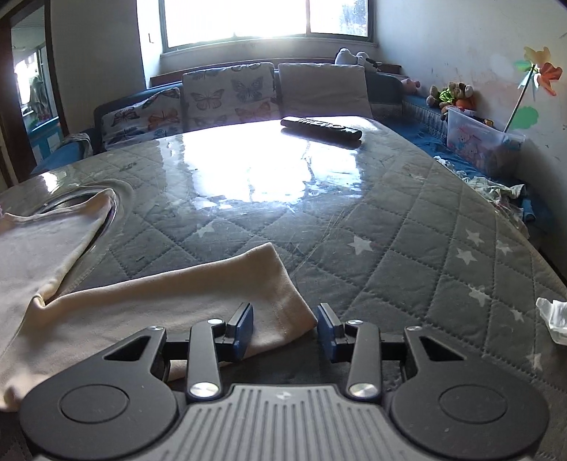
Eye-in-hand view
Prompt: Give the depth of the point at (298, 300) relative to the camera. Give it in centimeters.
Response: Estimated at 14.9cm.

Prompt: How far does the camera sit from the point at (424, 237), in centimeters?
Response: Looks like 23.1cm.

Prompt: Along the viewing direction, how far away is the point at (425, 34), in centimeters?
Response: It's about 147.4cm away.

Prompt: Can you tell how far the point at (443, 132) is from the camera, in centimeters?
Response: Looks like 134.3cm.

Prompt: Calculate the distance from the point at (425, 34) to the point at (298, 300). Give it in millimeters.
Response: Close to 2318mm.

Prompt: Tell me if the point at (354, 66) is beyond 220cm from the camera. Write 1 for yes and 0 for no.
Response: 0

